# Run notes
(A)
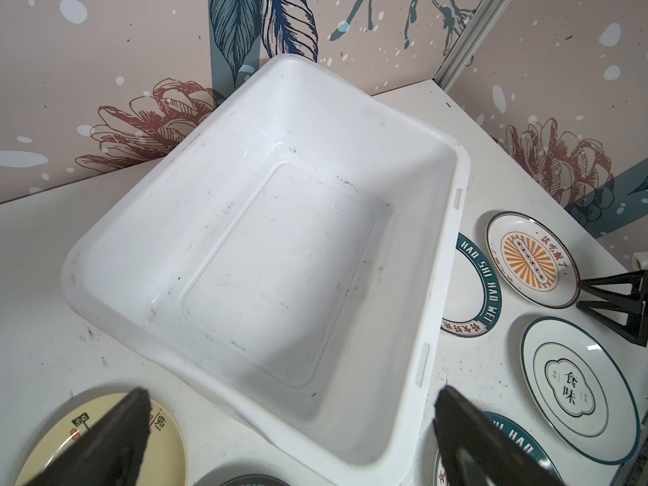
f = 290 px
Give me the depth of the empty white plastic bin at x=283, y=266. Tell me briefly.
Looks like 428mm.
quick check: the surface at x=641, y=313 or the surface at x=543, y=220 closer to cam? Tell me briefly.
The surface at x=641, y=313 is closest.
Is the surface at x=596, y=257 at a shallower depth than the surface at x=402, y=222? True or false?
false
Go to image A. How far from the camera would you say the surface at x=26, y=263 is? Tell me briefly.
331mm, roughly.
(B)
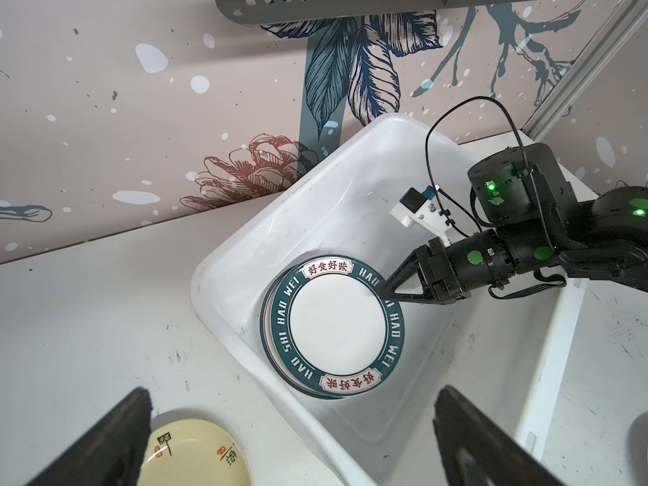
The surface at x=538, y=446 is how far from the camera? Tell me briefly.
262mm.
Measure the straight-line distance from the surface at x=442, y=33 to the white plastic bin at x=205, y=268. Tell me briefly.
Roughly 503mm.
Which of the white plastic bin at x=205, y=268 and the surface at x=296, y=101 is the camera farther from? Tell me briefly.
The surface at x=296, y=101, it's more distant.
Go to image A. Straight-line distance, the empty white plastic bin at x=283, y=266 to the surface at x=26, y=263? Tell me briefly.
About 327mm.
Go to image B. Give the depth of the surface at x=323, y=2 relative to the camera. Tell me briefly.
The camera is 220mm from the surface at x=323, y=2.
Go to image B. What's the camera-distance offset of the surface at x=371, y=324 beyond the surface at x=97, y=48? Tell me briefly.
Close to 145mm.
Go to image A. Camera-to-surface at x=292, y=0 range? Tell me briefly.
Roughly 424mm.
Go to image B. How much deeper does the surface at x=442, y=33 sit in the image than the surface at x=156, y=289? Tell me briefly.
Depth difference is 78mm.
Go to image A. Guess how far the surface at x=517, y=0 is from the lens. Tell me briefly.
Estimated at 664mm.
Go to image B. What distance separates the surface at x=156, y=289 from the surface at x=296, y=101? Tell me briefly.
That's roughly 342mm.
